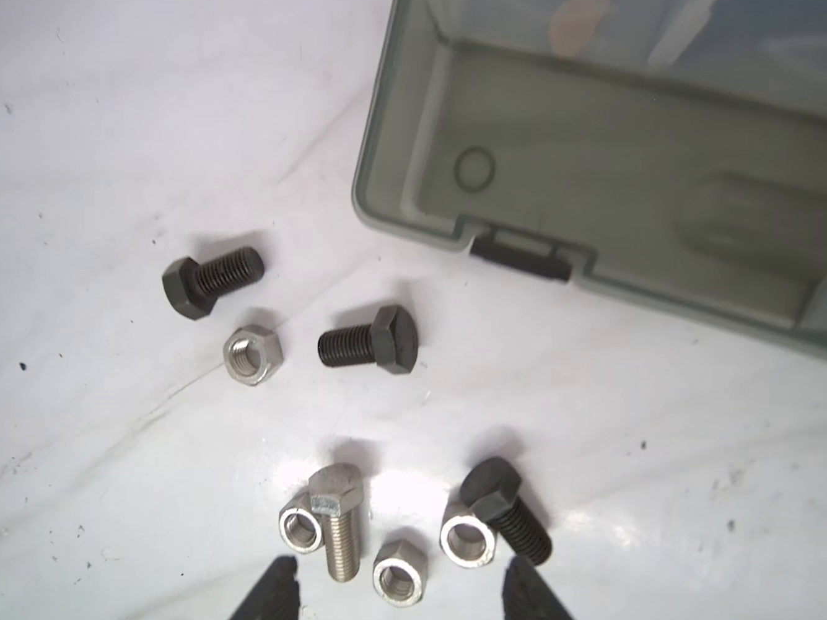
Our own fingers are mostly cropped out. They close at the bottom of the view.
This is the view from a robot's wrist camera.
Question: How far forward of the tool tip is the organizer box at x=383, y=184, along the tool axis (centimeters)?
Answer: 9 centimetres

Question: Follow the gripper's pointing line: does it get within 3 centimetres of the organizer box at x=383, y=184? (yes/no)
Answer: no

